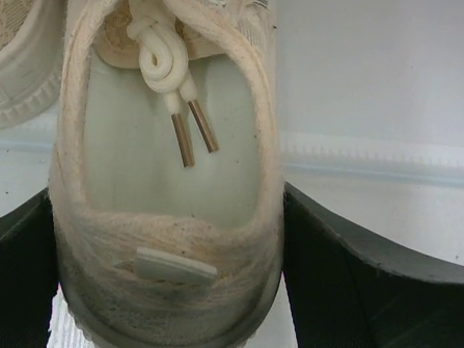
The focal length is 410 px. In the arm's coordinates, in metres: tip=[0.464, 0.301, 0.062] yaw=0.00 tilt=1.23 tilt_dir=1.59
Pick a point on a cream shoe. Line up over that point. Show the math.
Cream shoe: at (163, 143)
Going straight down, the gripper lands at: (171, 190)
Offset right in the picture ≈ -0.003 m
Offset up in the picture ≈ 0.017 m
Picture right, in the arm's axes = (cos(yaw), sin(yaw)) = (cos(0.00), sin(0.00)) = (1.000, 0.000)
Picture up, in the arm's axes = (-sin(yaw), cos(yaw)) = (0.000, 1.000)
Move = offset right * picture right + offset up * picture up = -0.003 * (1.000, 0.000) + 0.017 * (0.000, 1.000) = (-0.003, 0.017) m
Target = tip + move = (0.464, 0.301) + (-0.003, 0.017) = (0.461, 0.318) m
Distance to move = sqrt((-0.003)^2 + 0.017^2) = 0.017 m
Lined up already (within 0.02 m)? 0.017 < 0.02, so yes
